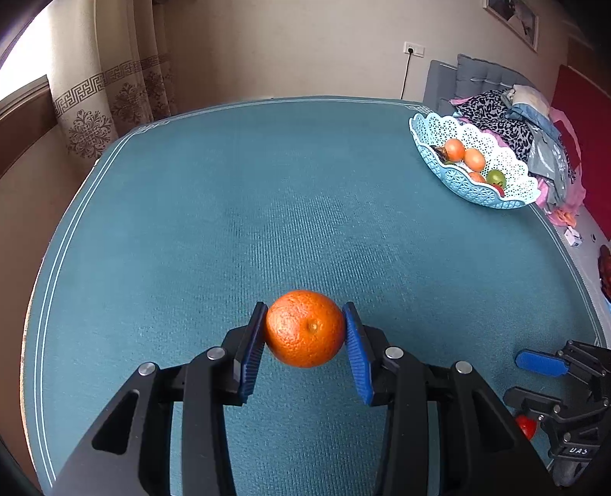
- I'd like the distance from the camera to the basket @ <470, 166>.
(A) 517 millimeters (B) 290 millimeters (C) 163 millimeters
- (B) 290 millimeters
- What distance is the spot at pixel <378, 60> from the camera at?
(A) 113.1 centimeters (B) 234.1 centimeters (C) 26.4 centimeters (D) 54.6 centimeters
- (A) 113.1 centimeters
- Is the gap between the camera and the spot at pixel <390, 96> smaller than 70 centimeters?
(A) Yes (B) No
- (B) No
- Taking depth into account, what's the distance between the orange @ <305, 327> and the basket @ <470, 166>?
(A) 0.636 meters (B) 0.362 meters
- (B) 0.362 meters
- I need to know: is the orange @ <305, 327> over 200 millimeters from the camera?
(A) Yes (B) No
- (B) No
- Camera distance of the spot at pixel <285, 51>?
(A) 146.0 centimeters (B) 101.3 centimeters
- (B) 101.3 centimeters
